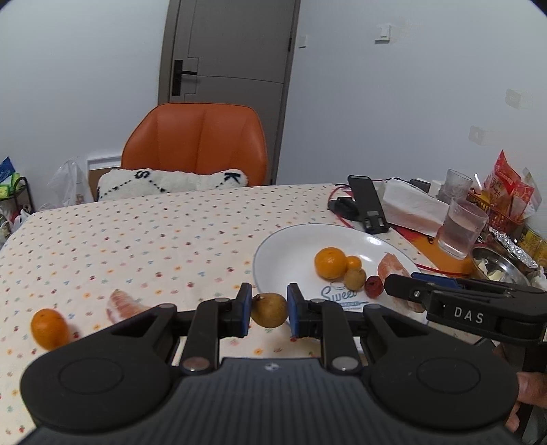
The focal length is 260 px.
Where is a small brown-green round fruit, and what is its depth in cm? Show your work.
Pixel: (270, 310)
Edge pixels: (269, 292), (269, 328)
Size in pixels = 328 − 292 = 36 px
Physical size ≈ 2.1 cm
Distance from the camera = focal length × physical size / size in pixels = 260 × 2.1 / 36 = 15.2 cm
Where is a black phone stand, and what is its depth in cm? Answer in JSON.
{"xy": [367, 202], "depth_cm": 44.3}
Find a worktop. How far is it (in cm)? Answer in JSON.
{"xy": [137, 233], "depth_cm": 34.1}
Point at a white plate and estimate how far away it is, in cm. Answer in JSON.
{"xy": [283, 254], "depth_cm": 30.4}
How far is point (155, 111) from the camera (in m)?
0.720
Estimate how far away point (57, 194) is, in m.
1.069
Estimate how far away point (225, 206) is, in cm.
44.9
